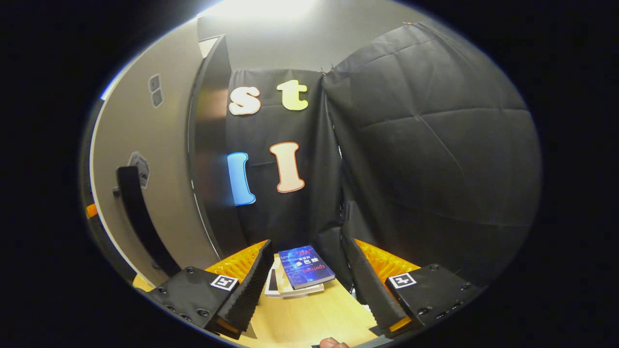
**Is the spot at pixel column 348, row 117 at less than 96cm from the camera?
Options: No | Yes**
Yes

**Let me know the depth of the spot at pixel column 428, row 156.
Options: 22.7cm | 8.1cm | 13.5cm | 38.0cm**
38.0cm

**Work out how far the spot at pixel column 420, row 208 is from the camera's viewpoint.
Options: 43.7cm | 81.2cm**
43.7cm

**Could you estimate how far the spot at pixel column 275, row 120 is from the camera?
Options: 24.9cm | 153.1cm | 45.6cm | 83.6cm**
83.6cm

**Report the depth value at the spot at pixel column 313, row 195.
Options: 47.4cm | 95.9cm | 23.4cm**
95.9cm

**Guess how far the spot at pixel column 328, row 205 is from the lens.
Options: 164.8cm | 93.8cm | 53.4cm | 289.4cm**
93.8cm

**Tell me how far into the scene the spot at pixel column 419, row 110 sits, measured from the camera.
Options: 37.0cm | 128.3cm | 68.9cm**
37.0cm

